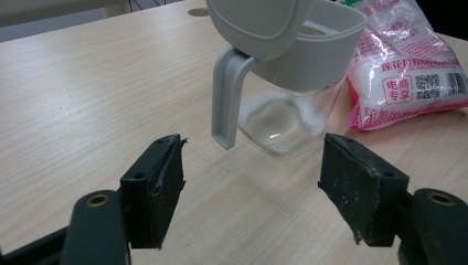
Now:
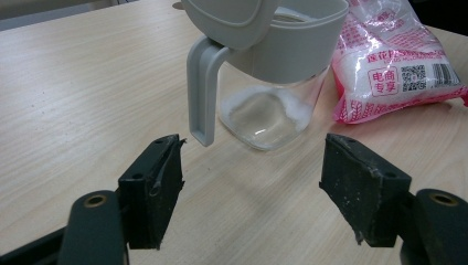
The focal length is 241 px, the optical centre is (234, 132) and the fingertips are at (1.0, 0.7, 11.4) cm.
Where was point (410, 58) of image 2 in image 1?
[424, 67]
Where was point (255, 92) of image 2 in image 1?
[273, 98]
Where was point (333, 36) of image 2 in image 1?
[352, 48]
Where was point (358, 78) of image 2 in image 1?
[372, 86]
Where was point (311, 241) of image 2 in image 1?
[328, 242]
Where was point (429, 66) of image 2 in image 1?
[444, 75]
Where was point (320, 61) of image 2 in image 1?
[338, 71]
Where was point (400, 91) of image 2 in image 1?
[414, 99]
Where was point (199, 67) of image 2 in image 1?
[224, 76]
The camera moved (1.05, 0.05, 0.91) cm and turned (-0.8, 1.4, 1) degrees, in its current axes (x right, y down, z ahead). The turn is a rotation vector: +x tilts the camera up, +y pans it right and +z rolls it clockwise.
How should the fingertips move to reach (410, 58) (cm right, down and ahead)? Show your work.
Same point in image 1: (424, 67)
Lens distortion: small
With the camera's turn undone = (424, 67) rotated by (0.8, -1.4, -1) degrees = (414, 61)
Shift in x = 414 - 410 = 4 px, too small to triangulate
Depth by eye ~ 20.8 cm
Right of the camera ~ 15.5 cm
Down from the camera ~ -6.5 cm
Offset = (right, down, depth) - fingertips = (15.5, -6.5, 20.8) - (1.0, 0.7, 11.4) = (14.5, -7.2, 9.4) cm
Between the fingers? no
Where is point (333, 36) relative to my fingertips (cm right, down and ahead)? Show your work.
Same point in image 1: (352, 48)
Lens distortion: small
With the camera's turn undone = (352, 48) rotated by (0.8, -1.4, -1) degrees = (344, 43)
Shift in x = 344 - 333 = 11 px
Pixels from centre = 344 - 234 = 110 px
Depth = (focal length * move right - pixels from centre * move ahead) / shift = (241 * 1.05 - 110 * 0.91) / 11 = (253.05 - 100.1) / 11 = 152.95 / 11 = 13.9 cm
Right of the camera = (x - centre x) * depth / focal length = (333 - 234) * 13.9 / 241 = 5.7 cm
Down from the camera = (y - centre y) * depth / focal length = (36 - 132) * 13.9 / 241 = -5.5 cm
Offset = (right, down, depth) - fingertips = (5.7, -5.5, 13.9) - (1.0, 0.7, 11.4) = (4.7, -6.2, 2.5) cm
Between the fingers? no
